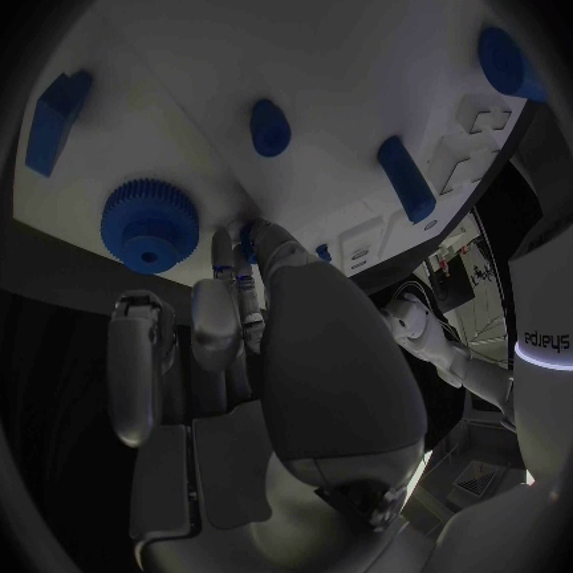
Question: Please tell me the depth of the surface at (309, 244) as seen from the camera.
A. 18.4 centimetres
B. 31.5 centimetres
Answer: A

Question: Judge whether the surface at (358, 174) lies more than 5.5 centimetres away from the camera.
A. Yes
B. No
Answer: A

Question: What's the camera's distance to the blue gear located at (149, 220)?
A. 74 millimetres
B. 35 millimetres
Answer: A

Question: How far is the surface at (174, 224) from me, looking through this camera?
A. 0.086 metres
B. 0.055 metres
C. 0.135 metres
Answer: A

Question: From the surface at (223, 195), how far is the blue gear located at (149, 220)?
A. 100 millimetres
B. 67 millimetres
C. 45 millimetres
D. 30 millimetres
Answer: C

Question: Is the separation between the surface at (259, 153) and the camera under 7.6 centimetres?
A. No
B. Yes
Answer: B

